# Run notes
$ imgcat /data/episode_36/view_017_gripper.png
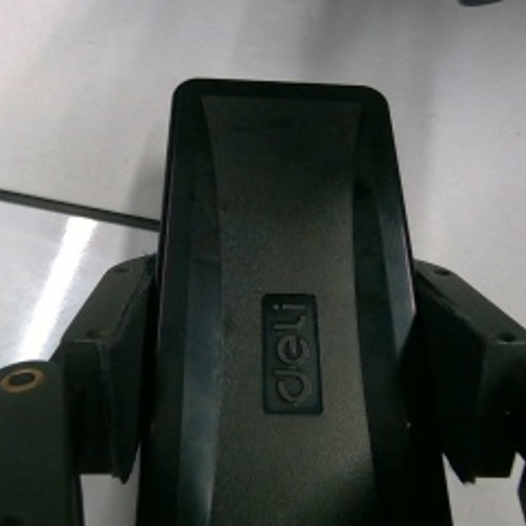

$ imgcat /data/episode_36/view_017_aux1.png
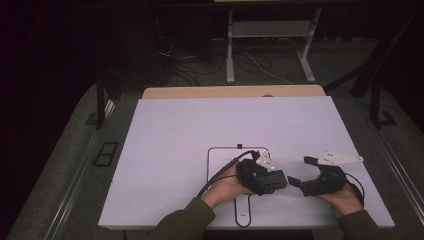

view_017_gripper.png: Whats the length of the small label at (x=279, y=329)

0.8 inches

